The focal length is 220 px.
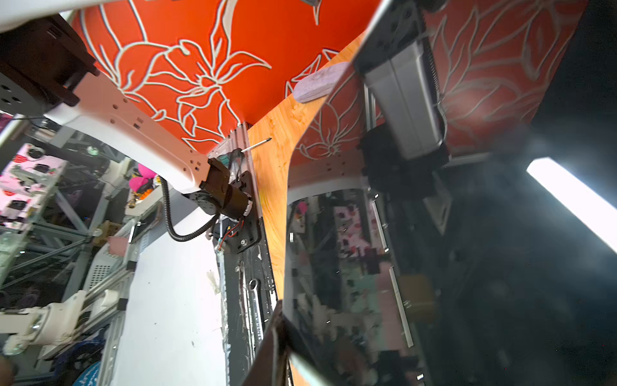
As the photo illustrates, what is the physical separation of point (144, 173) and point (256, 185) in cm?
55.0

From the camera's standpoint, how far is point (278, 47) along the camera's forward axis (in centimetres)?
59.2

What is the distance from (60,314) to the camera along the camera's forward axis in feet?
2.249

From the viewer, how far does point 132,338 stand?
21.38 inches

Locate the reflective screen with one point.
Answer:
(367, 267)

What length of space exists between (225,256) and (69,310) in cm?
67.5

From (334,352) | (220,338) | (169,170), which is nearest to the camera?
(334,352)

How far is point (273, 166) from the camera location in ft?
1.752

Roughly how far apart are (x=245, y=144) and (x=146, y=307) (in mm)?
483

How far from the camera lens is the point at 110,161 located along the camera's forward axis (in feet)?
3.489

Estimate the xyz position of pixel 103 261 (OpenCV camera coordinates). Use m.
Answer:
(-0.934, 0.331, 1.022)

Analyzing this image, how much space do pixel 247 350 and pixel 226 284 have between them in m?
0.129

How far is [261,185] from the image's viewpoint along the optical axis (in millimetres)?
527

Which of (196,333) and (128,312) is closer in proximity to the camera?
(196,333)

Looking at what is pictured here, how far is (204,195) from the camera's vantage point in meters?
0.402

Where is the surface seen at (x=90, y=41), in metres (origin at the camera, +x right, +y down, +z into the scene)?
(-0.473, -0.304, 0.483)

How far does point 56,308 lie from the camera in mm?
689

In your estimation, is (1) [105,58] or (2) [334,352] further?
(1) [105,58]
